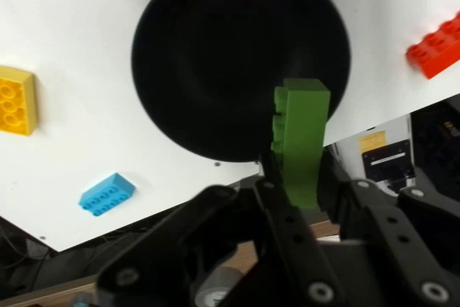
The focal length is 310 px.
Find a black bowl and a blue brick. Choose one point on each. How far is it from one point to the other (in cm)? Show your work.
Black bowl: pixel (219, 48), depth: about 29.1 cm
Blue brick: pixel (106, 195), depth: about 37.9 cm
Difference in the image plane: about 20.6 cm
Depth difference = 37.9 - 29.1 = 8.8 cm
Total distance = sqrt(difference in the image plane^2 + depth difference^2) = sqrt(20.6^2 + 8.8^2) = 22.4 cm
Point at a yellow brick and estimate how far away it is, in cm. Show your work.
Location: (10, 81)
Edges: (8, 67), (14, 132)
Size in pixels = sqrt((14 - 8)^2 + (132 - 67)^2) = 65 px
Actual size: about 6.5 cm
Depth = focal length * actual size / size in pixels = 310 * 6.5 / 65 = 31.0 cm
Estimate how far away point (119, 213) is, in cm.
43.5
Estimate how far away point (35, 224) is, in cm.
44.2
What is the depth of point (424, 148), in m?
1.159
